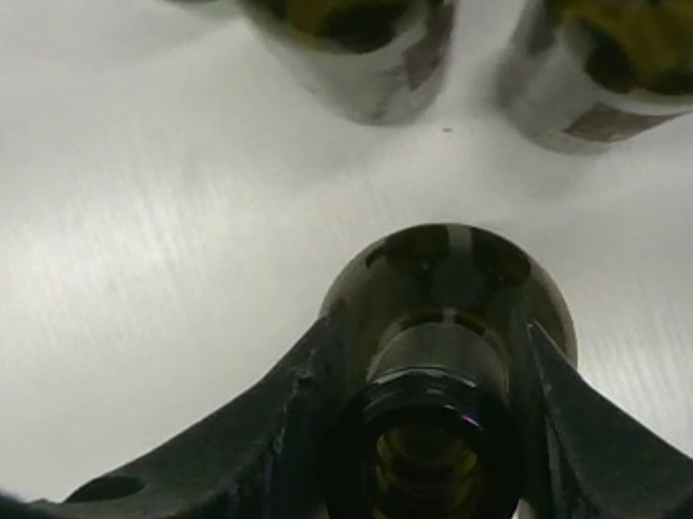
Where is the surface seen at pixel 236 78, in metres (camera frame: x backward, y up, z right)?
(-0.413, 0.092, -0.055)

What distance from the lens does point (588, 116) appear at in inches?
10.57

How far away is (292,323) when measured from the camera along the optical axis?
415 millimetres

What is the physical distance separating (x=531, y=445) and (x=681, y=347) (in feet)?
1.046

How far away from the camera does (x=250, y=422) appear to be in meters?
0.098

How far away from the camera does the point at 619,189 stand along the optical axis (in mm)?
394

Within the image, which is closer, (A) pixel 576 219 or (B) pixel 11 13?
(A) pixel 576 219

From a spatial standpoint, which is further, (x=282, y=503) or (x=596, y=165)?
(x=596, y=165)

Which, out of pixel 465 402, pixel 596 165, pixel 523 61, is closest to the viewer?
pixel 465 402

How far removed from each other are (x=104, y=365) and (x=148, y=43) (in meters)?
0.165

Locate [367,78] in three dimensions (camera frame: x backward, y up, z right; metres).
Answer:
(-0.268, 0.061, 0.007)

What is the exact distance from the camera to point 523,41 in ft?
0.962

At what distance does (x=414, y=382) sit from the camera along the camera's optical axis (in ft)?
0.386

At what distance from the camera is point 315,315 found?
414 mm

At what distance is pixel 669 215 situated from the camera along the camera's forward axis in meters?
0.391

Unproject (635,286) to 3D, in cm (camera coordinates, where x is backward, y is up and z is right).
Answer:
(-39.5, -1.4, 14.8)

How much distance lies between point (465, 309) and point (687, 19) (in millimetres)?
96

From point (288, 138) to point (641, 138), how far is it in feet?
0.593

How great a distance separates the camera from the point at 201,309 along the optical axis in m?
0.420

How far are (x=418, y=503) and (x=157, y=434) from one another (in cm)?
32.5

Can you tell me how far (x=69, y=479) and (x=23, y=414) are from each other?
0.133 feet

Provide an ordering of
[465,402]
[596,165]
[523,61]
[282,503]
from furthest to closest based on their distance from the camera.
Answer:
1. [596,165]
2. [523,61]
3. [465,402]
4. [282,503]
